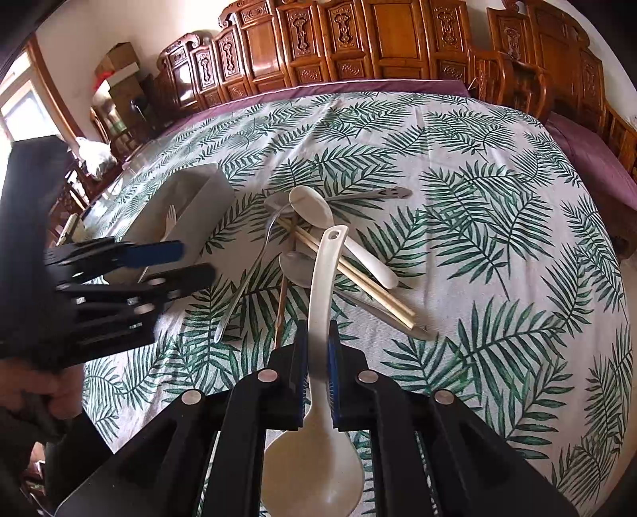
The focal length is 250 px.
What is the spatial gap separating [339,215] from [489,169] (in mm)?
221

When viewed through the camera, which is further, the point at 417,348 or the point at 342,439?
the point at 417,348

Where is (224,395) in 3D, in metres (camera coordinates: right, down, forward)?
(-0.032, 0.043, 0.071)

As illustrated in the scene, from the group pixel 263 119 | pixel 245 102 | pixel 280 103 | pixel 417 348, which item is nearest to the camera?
pixel 417 348

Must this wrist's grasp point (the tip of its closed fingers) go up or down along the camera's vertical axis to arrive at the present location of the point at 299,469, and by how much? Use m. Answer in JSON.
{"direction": "down", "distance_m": 0.062}

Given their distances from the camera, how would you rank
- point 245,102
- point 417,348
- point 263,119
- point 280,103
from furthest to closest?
1. point 245,102
2. point 280,103
3. point 263,119
4. point 417,348

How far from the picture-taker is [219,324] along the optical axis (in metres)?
0.217

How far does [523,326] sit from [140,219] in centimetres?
47.0

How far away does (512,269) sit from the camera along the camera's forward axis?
0.573 feet

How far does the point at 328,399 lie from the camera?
106 millimetres

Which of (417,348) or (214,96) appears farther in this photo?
(214,96)

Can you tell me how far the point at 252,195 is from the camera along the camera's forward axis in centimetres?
31.6

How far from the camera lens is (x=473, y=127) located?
31.1cm

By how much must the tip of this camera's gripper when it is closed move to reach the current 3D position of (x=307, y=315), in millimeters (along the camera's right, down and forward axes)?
(-9, 3, 74)

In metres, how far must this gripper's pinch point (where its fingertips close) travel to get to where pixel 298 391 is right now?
0.055

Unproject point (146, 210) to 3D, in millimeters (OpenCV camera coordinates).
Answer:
(-255, -87, 294)

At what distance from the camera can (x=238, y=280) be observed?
24.1cm

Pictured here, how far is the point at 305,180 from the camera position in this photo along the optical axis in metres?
0.306

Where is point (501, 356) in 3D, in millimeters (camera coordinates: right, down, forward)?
(142, 68, 141)

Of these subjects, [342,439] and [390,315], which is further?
[390,315]

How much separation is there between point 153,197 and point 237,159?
0.543ft

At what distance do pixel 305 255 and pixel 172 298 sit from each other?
0.446 feet

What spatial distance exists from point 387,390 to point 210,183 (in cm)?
29.4

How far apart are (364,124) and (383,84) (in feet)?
2.235

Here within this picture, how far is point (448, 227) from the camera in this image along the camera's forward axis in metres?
0.217

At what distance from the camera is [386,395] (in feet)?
0.224

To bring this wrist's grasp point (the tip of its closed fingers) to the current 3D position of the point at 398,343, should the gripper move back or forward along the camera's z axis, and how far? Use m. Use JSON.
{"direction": "forward", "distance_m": 0.043}
